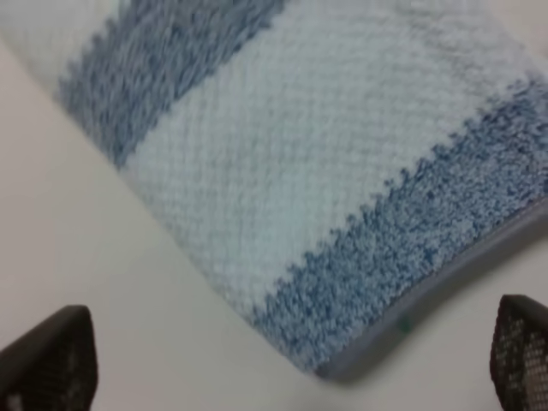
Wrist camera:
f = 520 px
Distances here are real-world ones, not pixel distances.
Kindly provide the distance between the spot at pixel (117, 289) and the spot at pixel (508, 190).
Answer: It comes to 19.1 centimetres.
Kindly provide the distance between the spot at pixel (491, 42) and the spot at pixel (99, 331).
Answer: It comes to 22.8 centimetres.
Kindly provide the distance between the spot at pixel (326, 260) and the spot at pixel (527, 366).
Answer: It comes to 12.6 centimetres.
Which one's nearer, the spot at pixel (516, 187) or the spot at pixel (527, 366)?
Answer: The spot at pixel (527, 366), I think.
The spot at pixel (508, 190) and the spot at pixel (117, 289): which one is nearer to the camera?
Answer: It's the spot at pixel (508, 190).
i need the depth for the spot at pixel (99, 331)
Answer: The depth is 26.9 centimetres.
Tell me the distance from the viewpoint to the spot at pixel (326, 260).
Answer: Somewhere near 22.4 centimetres.
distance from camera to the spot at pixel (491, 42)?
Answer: Depth: 21.5 centimetres.
